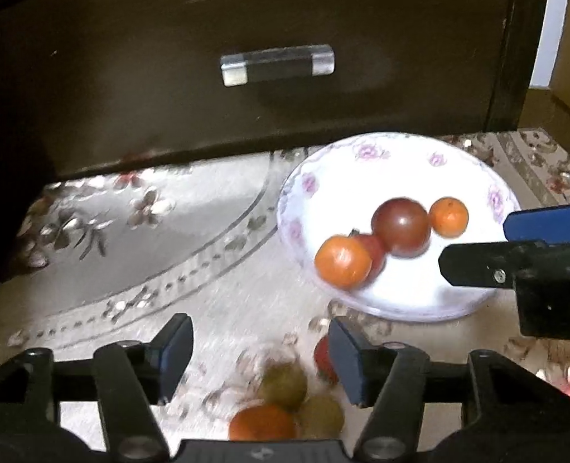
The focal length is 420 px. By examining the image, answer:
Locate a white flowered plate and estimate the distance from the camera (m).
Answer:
(368, 158), 0.337 m

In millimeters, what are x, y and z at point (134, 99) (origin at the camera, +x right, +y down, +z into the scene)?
(-124, -111, 318)

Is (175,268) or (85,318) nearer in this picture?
(85,318)

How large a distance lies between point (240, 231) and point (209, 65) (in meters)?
0.14

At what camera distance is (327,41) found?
311mm

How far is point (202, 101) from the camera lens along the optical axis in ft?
1.09

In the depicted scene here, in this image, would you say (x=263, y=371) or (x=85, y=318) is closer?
(x=263, y=371)

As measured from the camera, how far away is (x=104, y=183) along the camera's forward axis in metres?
0.35

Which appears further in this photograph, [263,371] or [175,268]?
[175,268]

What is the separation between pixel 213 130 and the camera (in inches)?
13.97

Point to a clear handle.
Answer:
[276, 64]

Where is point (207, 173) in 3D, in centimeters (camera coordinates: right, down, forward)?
(-6.8, -5.0, 35.6)

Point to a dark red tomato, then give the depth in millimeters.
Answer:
(400, 225), 258 millimeters

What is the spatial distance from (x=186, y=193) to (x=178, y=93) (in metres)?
0.09

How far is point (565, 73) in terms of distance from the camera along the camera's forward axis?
2.426ft

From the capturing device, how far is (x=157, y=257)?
0.982ft

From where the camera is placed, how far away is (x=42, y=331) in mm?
251

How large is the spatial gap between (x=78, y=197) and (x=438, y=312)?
30.8 cm

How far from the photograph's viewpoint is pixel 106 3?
0.837 feet

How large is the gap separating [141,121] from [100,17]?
0.330ft
